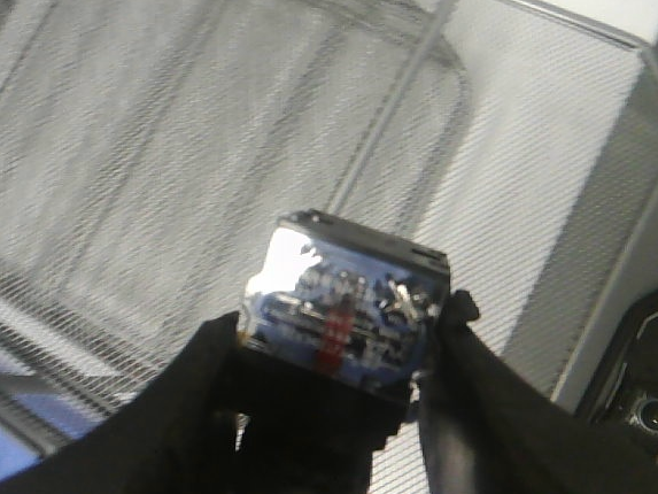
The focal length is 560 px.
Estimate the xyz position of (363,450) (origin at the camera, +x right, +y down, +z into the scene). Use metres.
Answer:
(0.006, 0.038, 0.106)

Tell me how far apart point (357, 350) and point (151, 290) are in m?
0.328

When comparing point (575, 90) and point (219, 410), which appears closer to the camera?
point (219, 410)

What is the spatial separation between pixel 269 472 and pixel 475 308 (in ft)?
0.174

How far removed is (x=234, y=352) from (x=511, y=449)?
55 mm

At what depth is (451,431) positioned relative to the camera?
0.098 meters

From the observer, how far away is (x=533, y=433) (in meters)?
0.074

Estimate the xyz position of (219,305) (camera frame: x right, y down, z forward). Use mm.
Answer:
(-76, 41, 397)

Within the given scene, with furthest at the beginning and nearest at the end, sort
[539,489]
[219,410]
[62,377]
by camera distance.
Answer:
[62,377] > [219,410] > [539,489]

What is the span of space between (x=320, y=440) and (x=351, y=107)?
325 mm

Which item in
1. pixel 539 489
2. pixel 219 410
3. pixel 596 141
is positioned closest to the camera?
pixel 539 489

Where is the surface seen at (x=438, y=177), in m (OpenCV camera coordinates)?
(0.076, -0.049, 0.393)

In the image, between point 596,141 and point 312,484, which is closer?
point 312,484

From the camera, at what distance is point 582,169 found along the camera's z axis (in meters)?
0.376

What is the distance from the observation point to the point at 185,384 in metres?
0.091

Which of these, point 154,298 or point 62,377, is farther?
point 154,298

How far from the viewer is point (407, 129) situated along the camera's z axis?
40.0cm

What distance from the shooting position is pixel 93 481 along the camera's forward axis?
65 millimetres

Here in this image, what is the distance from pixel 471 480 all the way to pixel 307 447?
31 mm

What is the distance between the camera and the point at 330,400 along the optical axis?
0.104 metres

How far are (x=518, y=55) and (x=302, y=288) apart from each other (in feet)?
1.139

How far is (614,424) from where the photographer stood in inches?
37.17

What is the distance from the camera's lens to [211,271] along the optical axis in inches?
15.74
